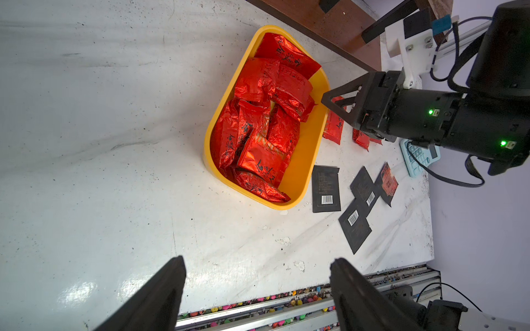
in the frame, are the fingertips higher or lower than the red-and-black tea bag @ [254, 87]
Lower
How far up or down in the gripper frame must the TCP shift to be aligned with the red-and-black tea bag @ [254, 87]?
Up: 5.8 cm
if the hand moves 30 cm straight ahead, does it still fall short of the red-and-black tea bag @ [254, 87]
No
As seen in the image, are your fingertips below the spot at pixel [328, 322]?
No
